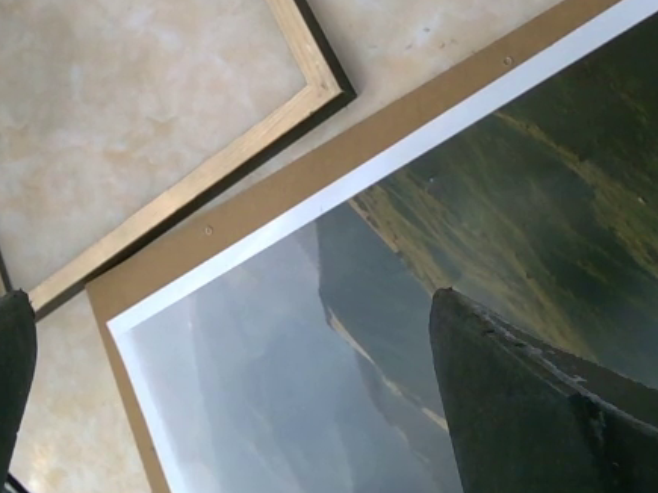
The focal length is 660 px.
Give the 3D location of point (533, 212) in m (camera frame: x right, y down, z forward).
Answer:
(0.094, -0.016, 0.317)

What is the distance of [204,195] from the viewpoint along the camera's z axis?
1.299ft

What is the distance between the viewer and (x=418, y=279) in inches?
13.52

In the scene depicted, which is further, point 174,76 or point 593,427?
point 174,76

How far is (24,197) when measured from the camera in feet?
1.577

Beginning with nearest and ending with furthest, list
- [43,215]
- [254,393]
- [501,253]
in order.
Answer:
1. [501,253]
2. [254,393]
3. [43,215]

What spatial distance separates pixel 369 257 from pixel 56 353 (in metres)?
0.262

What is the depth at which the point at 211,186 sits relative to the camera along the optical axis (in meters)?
0.388

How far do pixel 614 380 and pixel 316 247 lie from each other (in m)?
0.273

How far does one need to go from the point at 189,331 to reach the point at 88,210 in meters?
0.122

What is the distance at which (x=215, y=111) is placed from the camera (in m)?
0.398

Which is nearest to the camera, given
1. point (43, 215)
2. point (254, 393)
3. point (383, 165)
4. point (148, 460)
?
point (383, 165)

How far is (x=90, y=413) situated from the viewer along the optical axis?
457 mm

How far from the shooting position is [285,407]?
0.380m

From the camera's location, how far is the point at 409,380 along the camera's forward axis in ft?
1.139

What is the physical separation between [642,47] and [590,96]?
2.8cm

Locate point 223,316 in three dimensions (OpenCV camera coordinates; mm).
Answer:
(-65, 43, 398)

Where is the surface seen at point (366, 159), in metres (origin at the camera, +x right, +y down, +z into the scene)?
(0.019, -0.047, 0.352)

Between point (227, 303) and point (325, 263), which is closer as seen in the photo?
point (325, 263)

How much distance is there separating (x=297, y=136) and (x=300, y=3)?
7.4 cm

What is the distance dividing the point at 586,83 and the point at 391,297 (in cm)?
13.7

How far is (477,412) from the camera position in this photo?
0.410ft

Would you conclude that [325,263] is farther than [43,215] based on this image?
No
